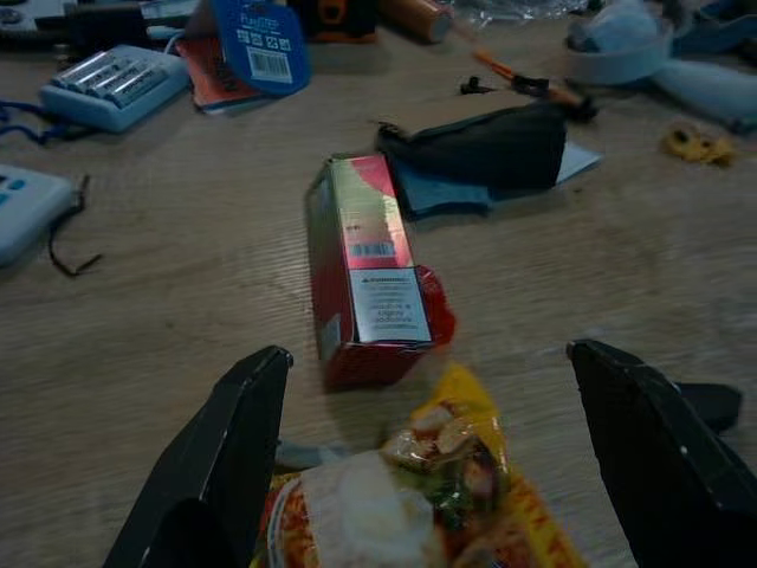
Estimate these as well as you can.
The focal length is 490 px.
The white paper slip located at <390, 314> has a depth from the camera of 19 centimetres.
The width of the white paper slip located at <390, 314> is 3 centimetres.
